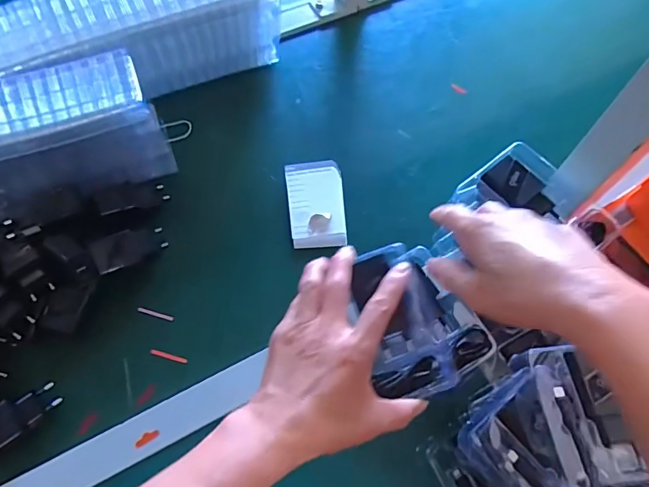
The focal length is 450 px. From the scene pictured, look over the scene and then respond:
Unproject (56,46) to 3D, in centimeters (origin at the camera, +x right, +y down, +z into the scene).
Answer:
(-28.9, -21.2, 48.9)

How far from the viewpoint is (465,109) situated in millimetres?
605

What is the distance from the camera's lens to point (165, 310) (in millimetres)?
490

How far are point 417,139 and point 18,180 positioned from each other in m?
0.47

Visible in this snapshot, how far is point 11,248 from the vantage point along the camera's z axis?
1.571 ft

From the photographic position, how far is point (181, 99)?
2.025ft

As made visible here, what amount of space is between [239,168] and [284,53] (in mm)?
199

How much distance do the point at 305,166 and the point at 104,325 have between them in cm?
28.8

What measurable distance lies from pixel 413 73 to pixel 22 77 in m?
0.48

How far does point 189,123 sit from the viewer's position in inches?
23.73

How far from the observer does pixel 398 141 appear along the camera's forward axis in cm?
59.8

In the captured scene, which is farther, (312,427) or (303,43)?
(303,43)

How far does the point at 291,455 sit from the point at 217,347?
21.4 centimetres

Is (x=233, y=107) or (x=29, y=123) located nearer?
(x=29, y=123)

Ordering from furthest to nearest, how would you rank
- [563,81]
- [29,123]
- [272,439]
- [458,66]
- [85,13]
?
[458,66]
[563,81]
[85,13]
[29,123]
[272,439]

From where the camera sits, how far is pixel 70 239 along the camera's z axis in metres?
0.46

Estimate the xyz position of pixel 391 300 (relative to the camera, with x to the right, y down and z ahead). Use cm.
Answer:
(4.9, 4.2, 33.4)

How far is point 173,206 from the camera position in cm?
54.6

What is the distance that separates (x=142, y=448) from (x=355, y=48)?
58.3 centimetres

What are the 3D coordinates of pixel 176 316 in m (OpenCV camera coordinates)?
(-0.160, 0.079, 0.491)

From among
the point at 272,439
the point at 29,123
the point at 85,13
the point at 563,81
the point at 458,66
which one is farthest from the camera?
the point at 458,66

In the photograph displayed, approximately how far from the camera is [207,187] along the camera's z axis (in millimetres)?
566

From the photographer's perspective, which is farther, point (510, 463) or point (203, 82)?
point (203, 82)
